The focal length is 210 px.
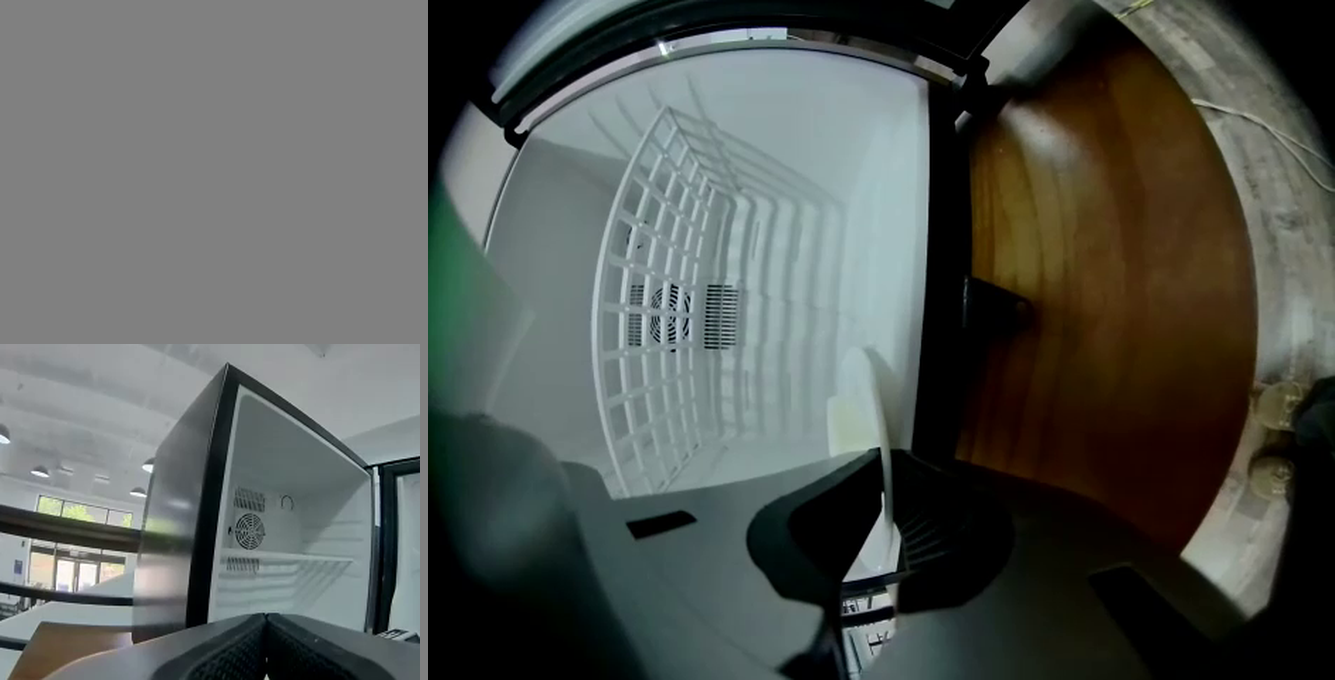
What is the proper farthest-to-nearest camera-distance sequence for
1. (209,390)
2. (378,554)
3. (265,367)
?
1. (265,367)
2. (378,554)
3. (209,390)

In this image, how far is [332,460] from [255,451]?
15.6 centimetres

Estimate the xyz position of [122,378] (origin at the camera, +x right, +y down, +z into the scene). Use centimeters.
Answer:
(-178.8, -252.6, 373.4)

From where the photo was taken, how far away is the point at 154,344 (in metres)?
3.039

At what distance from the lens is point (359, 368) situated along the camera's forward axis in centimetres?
209.5

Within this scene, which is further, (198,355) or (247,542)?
(198,355)

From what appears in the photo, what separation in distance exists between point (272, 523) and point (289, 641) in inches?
17.68

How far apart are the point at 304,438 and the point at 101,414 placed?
559.1 cm

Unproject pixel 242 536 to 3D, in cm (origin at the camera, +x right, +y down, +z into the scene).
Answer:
(7.2, 5.5, 46.5)

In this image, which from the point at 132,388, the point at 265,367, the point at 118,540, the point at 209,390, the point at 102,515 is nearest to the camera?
the point at 209,390

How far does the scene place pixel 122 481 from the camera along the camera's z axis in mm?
5830

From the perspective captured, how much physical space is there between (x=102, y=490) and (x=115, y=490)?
0.327 meters

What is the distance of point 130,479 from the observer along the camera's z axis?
5790mm

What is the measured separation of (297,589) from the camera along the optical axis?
20.53 inches

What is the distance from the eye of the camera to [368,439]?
2166 millimetres

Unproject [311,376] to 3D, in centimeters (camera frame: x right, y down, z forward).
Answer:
(153.8, -224.6, 282.0)

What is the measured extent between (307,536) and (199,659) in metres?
0.534

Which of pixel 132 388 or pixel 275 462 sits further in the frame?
pixel 132 388

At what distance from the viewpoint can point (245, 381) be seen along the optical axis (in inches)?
9.52

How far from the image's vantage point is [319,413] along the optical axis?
8.722ft

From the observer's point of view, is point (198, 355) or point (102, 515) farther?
point (102, 515)

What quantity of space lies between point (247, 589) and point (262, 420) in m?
0.367

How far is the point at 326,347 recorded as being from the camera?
2.482 meters
